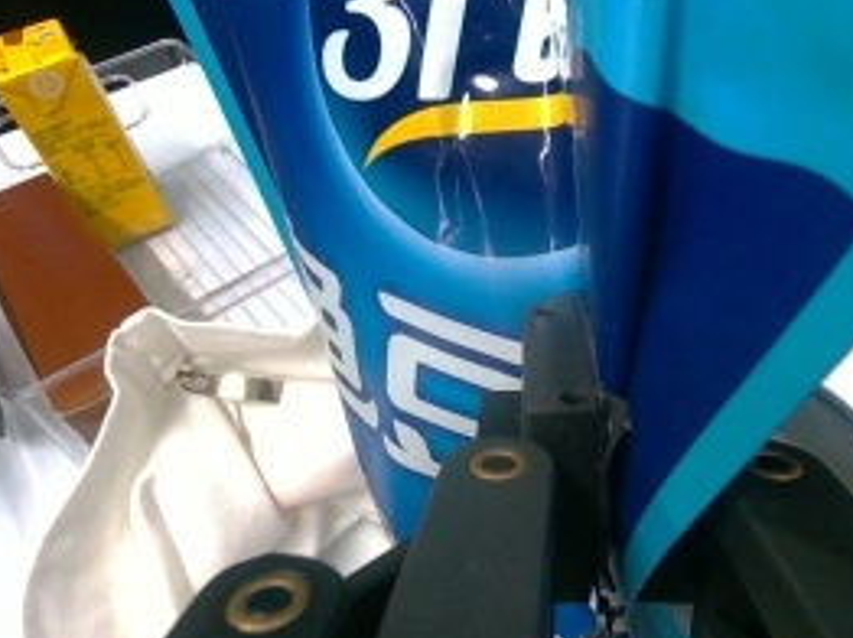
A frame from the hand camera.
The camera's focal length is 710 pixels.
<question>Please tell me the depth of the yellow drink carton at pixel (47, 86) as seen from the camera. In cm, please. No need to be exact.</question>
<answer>About 35 cm from the camera.</answer>
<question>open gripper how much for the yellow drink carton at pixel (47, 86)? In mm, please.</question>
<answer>Maybe 43 mm.</answer>
